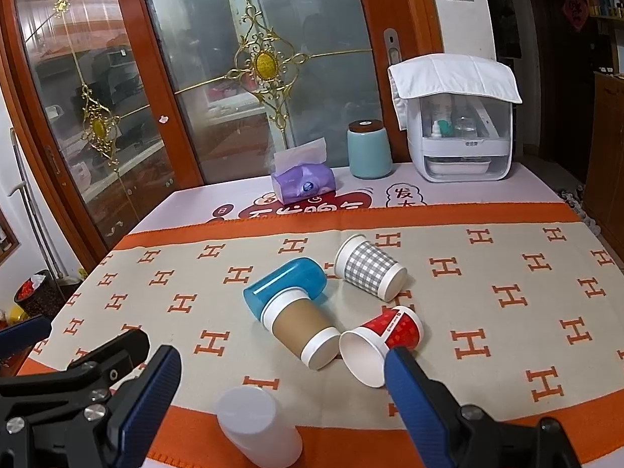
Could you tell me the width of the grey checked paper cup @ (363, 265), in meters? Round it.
I'd put it at 0.06m.
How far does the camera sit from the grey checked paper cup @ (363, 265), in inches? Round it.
Depth: 16in.
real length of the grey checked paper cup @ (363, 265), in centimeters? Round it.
That's around 10cm.
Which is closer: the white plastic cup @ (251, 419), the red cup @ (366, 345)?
That would be the white plastic cup.
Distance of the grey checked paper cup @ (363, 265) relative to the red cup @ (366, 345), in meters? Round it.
About 0.13m, straight-line.
